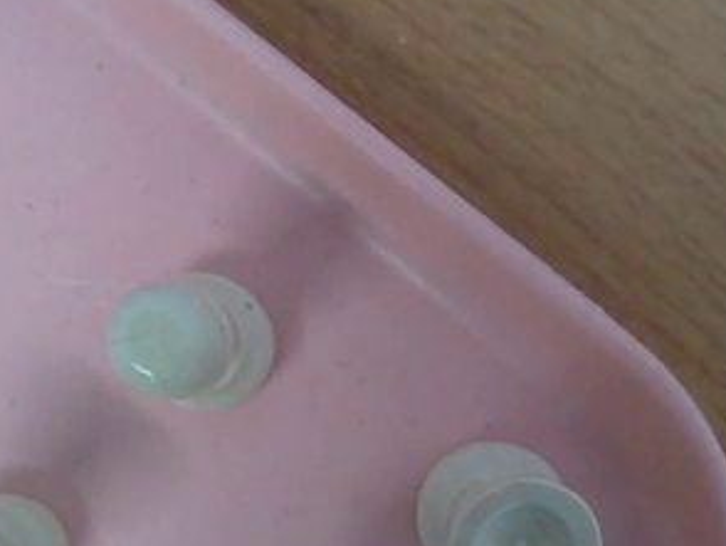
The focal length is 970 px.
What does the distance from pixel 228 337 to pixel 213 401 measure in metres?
0.017

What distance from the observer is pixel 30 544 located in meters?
0.106

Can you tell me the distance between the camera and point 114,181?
118 millimetres

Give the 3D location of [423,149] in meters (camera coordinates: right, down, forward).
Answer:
(0.007, -0.015, 0.120)

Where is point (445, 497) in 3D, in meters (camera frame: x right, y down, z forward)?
(0.009, 0.025, 0.107)

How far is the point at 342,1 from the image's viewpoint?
0.401ft

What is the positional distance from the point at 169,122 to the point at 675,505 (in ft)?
0.244

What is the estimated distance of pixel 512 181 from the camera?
0.120m

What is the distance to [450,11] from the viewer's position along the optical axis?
12.2 cm

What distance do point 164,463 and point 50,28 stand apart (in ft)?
0.179

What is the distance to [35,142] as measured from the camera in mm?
119

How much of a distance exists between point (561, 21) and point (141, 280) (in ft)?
0.197

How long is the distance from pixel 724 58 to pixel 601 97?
0.61 inches

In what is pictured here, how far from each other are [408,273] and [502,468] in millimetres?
26

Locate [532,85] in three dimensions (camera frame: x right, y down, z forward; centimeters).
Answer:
(2.0, -2.3, 12.1)

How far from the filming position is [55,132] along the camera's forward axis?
119 millimetres

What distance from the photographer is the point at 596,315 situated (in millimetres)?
106

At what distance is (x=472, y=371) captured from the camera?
4.54 inches
